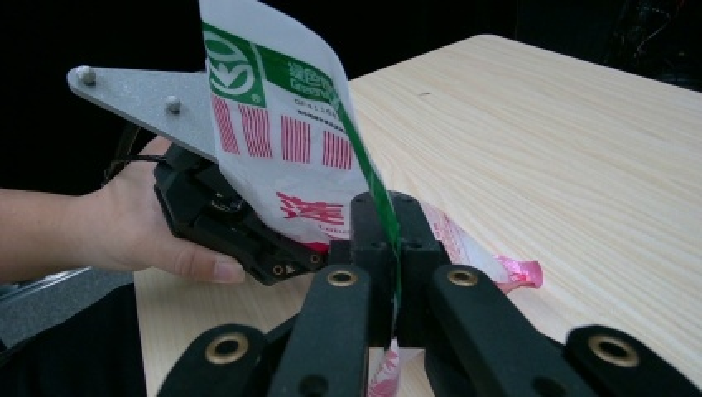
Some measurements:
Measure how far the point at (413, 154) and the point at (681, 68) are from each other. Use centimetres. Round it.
~176 centimetres.
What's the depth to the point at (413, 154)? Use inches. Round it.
~15 inches.
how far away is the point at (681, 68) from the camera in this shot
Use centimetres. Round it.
~147 centimetres.
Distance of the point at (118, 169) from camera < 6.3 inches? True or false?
False.
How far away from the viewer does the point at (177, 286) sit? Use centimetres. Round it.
~29 centimetres.
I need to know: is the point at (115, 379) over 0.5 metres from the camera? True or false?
False.
